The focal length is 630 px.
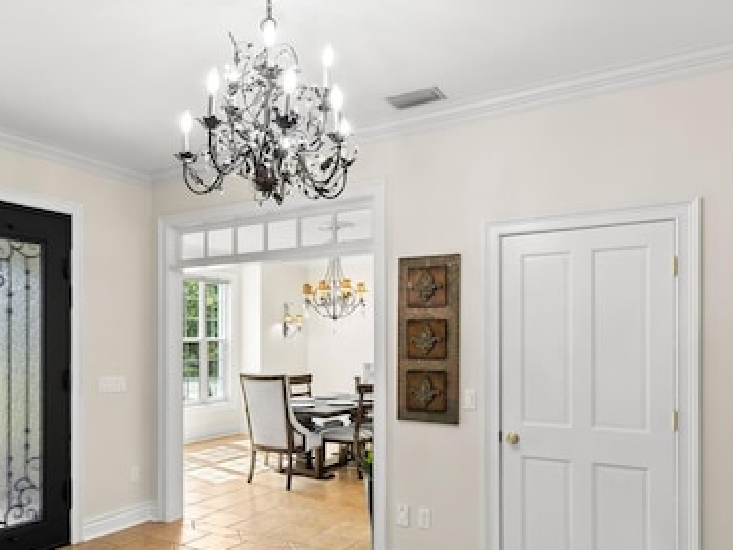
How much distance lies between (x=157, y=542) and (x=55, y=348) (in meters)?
1.55

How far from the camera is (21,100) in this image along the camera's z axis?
3.44 meters

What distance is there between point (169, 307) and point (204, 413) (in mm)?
4062

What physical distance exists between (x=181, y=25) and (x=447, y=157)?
171 centimetres

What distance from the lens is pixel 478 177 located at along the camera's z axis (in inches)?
146

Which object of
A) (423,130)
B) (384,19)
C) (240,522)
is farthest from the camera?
(240,522)

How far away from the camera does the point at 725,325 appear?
10.1ft

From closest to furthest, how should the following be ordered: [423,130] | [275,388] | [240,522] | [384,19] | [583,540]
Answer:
1. [384,19]
2. [583,540]
3. [423,130]
4. [240,522]
5. [275,388]

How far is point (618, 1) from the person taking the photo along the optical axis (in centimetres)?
272

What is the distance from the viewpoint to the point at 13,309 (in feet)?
12.8

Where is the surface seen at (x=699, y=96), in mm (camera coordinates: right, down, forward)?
(1542, -825, 3235)

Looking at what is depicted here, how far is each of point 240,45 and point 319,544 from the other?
3.28m

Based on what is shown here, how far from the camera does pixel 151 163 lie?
15.4 feet

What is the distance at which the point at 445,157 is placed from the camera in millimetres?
3814

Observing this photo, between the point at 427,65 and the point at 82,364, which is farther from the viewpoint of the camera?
the point at 82,364

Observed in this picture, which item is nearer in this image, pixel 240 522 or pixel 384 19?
pixel 384 19

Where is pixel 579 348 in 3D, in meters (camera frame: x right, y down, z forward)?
(1.08, 0.39, 3.38)

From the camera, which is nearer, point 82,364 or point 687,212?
point 687,212

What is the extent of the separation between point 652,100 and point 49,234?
12.2 ft

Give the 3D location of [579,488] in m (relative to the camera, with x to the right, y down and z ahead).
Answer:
(1.09, 1.11, 3.32)

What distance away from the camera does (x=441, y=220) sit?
3790 millimetres

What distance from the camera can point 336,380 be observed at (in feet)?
32.3

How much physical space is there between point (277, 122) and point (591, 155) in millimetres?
1940
